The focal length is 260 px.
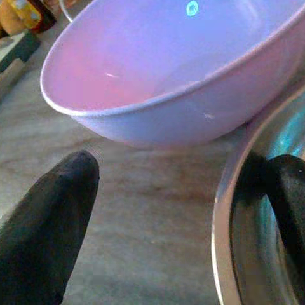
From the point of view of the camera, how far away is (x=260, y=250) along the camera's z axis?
0.277 feet

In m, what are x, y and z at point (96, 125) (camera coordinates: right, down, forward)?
(-0.022, -0.011, 0.103)

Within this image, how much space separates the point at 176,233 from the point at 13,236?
0.08 meters

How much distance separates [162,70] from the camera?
7.21 inches

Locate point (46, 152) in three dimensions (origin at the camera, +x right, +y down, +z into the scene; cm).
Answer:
(-8.8, 0.0, 21.8)

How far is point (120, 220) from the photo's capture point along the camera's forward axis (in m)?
0.14

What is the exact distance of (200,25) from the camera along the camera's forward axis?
0.18 meters

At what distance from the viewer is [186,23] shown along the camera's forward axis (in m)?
0.18

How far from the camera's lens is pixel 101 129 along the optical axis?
10.6 cm

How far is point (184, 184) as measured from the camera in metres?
0.14

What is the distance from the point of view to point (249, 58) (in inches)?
2.87

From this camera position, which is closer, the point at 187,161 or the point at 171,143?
the point at 171,143

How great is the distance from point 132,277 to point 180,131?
7.3 cm

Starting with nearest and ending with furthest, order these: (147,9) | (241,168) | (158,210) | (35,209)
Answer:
(35,209), (241,168), (158,210), (147,9)

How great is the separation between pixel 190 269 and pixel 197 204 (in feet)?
0.10

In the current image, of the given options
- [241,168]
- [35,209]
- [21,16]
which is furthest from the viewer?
[21,16]

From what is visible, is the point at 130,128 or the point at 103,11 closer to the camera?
the point at 130,128

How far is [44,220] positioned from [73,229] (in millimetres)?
15

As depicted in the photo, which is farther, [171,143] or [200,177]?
[200,177]

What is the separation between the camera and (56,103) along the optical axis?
0.384 feet

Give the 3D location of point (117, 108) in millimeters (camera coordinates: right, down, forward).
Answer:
(-12, -15, 87)

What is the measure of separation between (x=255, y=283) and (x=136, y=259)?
6.3cm

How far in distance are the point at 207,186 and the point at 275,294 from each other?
0.06m
